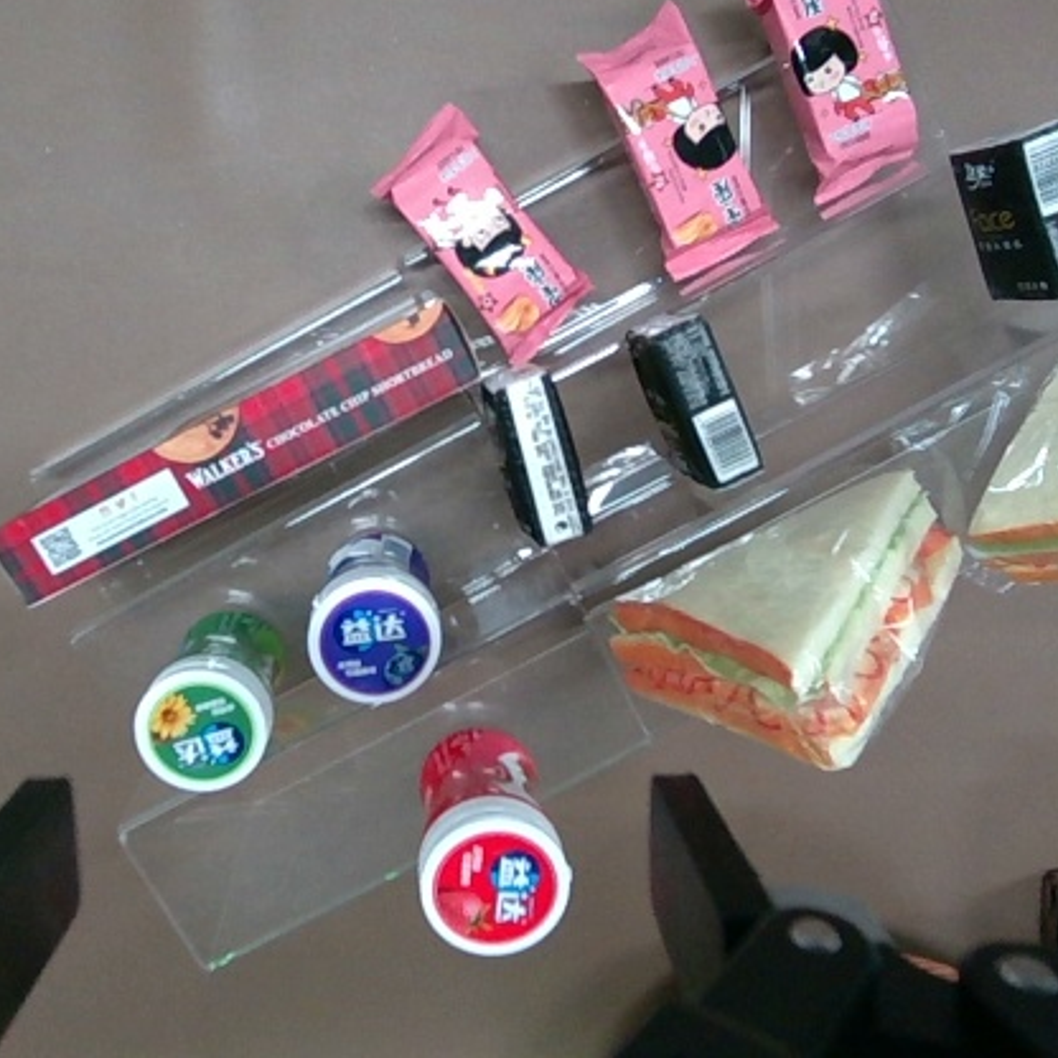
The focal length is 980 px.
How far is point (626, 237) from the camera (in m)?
0.546
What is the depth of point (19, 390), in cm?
55.0
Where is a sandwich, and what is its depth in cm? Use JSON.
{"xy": [787, 637], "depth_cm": 33.4}
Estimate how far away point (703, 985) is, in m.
0.096
